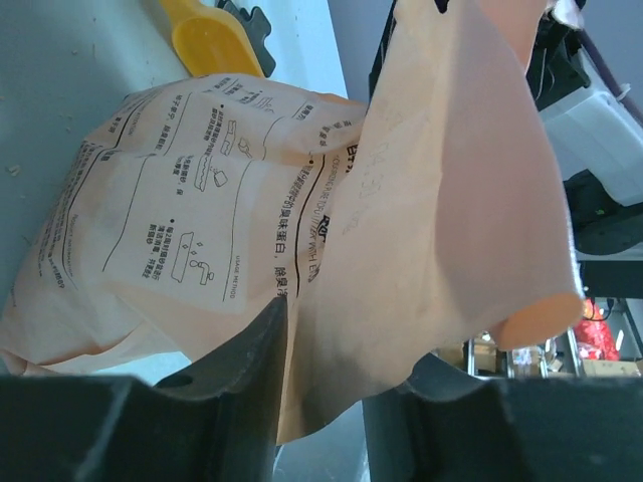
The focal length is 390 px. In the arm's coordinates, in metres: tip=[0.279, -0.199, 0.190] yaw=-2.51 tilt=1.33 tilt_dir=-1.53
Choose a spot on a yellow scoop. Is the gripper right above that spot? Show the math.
Yellow scoop: pixel (211, 42)
Where the gripper would land: (32, 283)
Offset right in the image ~ 0.123 m
Offset up in the image ~ 0.201 m
Image right, in the arm's axes = (cos(yaw), sin(yaw)) = (cos(-2.51), sin(-2.51)) = (-0.807, -0.590)
Image up, in the arm's axes = (-sin(yaw), cos(yaw)) = (0.590, -0.807)
Move = offset right * image right + offset up * image up = 0.123 * (-0.807, -0.590) + 0.201 * (0.590, -0.807) = (0.019, -0.235) m
Target = tip + move = (0.279, -0.199) + (0.019, -0.235) = (0.298, -0.434) m
Length of the move = sqrt(0.019**2 + (-0.235)**2) = 0.236 m
Lined up (within 0.02 m)? 0.236 >= 0.02, so no
